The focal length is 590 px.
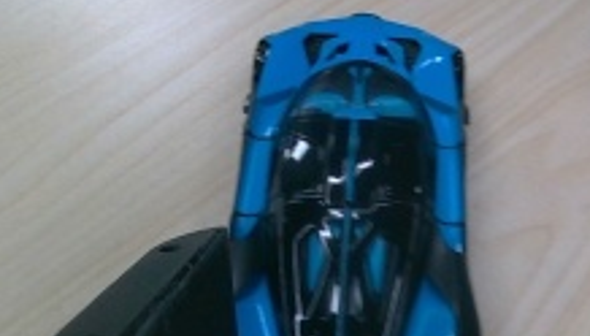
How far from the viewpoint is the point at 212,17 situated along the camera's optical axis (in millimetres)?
238

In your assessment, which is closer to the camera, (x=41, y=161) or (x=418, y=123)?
(x=418, y=123)

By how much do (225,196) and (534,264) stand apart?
0.097 m

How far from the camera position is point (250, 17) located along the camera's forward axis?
236 mm

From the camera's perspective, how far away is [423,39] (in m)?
0.186

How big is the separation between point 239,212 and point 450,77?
0.248ft

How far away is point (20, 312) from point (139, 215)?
0.135 ft

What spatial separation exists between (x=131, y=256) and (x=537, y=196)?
12.6 cm

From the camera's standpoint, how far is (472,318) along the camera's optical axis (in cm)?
13.3

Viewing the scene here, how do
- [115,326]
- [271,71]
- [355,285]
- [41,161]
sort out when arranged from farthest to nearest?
1. [41,161]
2. [271,71]
3. [355,285]
4. [115,326]

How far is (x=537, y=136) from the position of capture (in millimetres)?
193

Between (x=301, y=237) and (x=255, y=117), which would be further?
(x=255, y=117)

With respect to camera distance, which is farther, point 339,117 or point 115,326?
point 339,117

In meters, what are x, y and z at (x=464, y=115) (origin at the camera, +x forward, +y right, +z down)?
(0.171, 0.050, -0.016)

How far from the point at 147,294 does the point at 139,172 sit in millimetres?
126

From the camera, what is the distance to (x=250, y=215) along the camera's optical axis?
154 millimetres

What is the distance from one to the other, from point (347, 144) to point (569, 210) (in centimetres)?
7.8

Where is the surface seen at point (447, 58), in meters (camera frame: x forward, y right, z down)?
(0.181, 0.048, -0.034)

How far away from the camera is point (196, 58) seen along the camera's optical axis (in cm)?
22.6

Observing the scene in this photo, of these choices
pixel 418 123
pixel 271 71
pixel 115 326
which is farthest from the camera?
pixel 271 71

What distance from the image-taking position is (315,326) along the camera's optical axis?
5.19 inches

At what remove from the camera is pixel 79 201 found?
19.4 cm

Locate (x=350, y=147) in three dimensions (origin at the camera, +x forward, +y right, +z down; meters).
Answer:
(0.154, 0.015, -0.005)
